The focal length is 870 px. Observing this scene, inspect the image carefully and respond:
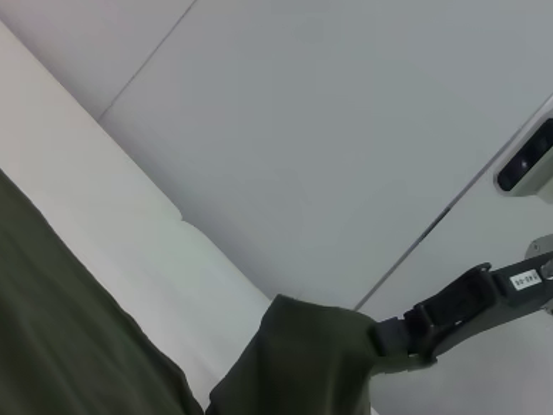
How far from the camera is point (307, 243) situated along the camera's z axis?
3.089ft

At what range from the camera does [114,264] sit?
69.0 centimetres

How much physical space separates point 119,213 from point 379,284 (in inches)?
11.23

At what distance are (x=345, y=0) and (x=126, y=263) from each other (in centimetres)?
41.2

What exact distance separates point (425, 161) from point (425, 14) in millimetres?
156

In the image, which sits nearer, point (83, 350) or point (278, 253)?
point (83, 350)

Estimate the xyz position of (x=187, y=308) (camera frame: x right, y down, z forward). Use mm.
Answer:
(-74, 84, 723)

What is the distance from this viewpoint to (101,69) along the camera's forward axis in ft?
3.436

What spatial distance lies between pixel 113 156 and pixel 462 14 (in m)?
0.401

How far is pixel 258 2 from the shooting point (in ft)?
3.227

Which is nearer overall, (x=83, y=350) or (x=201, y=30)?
(x=83, y=350)

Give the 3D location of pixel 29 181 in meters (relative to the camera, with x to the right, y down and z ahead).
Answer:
(-0.197, -0.020, 0.706)

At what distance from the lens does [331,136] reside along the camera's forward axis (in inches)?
37.10

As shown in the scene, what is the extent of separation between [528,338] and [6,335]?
0.559 m

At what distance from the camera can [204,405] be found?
23.16 inches

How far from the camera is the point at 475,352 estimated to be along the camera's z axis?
0.873 m

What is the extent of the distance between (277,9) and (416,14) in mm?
158

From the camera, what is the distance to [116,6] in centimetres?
104.6

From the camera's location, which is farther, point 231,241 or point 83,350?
point 231,241

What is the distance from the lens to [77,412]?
0.430m

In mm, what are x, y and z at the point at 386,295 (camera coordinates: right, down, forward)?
(116, 93, 908)
